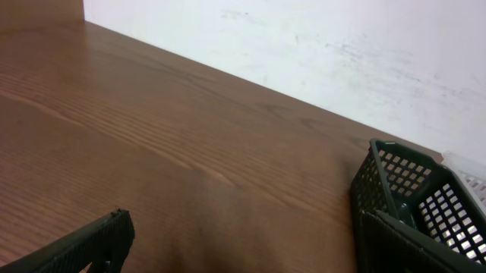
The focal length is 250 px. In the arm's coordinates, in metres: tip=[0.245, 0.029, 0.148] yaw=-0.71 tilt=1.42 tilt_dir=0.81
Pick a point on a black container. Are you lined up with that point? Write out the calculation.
Black container: pixel (405, 186)
Spot straight below the gripper: below the image
Error right in the image ≈ 0.299 m
Error up in the image ≈ 0.208 m
Image right, in the arm's axes = (cos(yaw), sin(yaw)) = (cos(-0.71), sin(-0.71)) = (0.758, -0.652)
Image up, in the arm's axes = (-sin(yaw), cos(yaw)) = (0.652, 0.758)
Move = error right × image right + error up × image up = 0.299 × (0.758, -0.652) + 0.208 × (0.652, 0.758) = (0.362, -0.037) m
New position = tip + move = (0.245, 0.029) + (0.362, -0.037) = (0.607, -0.008) m
Distance to move = √(0.362² + (-0.037)²) = 0.364 m
Lined up (within 0.02 m)? 0.364 ≥ 0.02, so no
